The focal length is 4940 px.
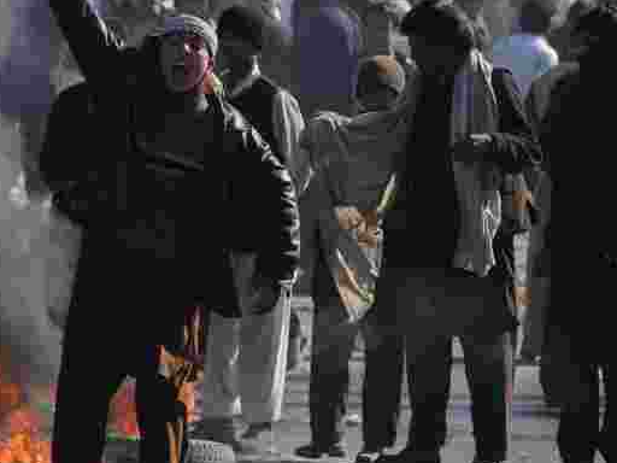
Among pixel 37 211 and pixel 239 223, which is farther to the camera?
pixel 37 211

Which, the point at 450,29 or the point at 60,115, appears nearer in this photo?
the point at 60,115

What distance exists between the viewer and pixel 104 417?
14456 mm

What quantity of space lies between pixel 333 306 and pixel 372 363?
47 cm

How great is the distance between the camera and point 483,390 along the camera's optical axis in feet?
61.6

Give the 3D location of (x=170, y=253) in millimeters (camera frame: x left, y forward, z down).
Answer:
(403, 14419, 65)

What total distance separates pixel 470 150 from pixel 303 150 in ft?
6.02

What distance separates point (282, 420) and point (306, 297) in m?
8.28

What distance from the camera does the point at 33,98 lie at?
29.4 metres

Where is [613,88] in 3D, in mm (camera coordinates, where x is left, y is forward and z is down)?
(-1116, 18058, -522)

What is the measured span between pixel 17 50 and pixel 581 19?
11.3 meters

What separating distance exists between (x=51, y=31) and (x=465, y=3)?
833 centimetres

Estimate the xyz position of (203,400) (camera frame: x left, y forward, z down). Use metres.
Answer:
(0.43, 20.23, 0.69)

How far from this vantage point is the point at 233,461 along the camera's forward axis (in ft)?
55.5

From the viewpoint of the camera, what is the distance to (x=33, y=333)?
18.8 meters

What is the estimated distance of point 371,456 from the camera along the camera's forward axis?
19.7m

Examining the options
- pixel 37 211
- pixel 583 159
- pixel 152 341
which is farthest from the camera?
pixel 37 211

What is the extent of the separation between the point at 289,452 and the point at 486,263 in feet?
6.50

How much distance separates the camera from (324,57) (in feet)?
97.0

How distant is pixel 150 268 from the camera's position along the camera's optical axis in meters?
14.4

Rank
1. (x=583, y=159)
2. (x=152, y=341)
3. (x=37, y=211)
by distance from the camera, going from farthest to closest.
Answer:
(x=37, y=211) > (x=583, y=159) > (x=152, y=341)

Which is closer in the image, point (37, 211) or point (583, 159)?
point (583, 159)

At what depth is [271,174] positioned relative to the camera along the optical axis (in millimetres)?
14742
